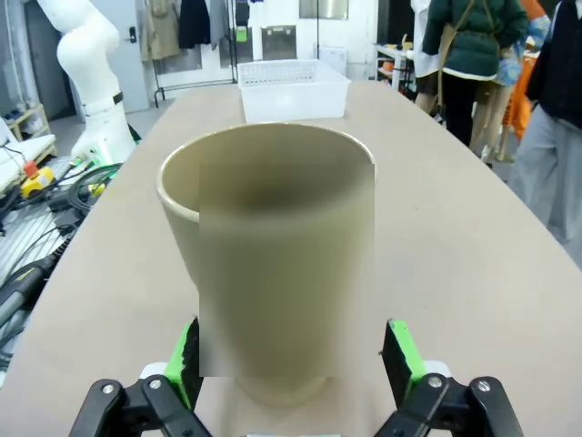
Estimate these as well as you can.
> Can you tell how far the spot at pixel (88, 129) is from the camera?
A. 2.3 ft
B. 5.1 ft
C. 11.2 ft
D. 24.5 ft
A
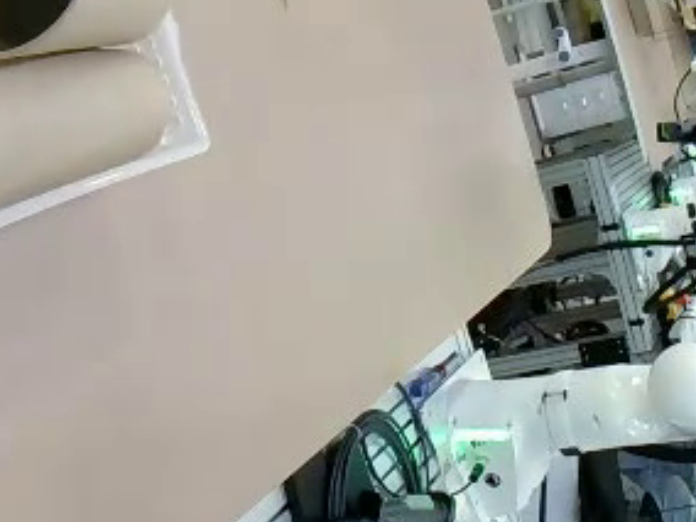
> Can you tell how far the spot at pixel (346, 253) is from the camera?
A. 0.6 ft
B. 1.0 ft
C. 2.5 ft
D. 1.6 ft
C
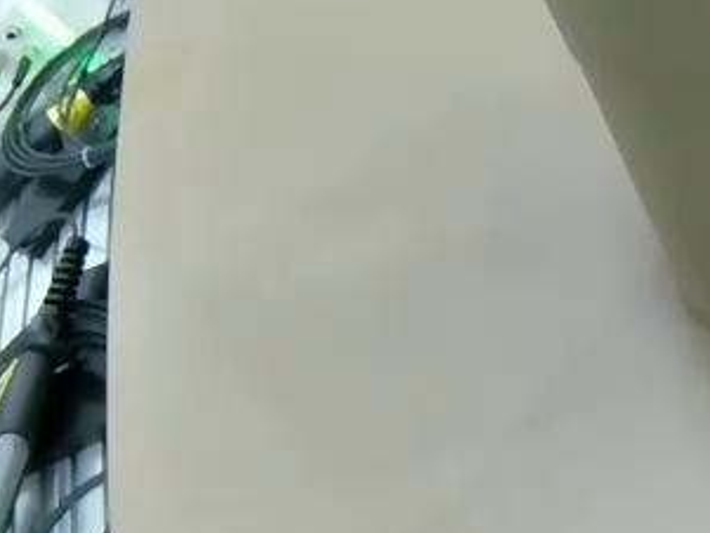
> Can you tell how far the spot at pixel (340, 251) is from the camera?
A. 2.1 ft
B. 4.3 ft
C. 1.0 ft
C
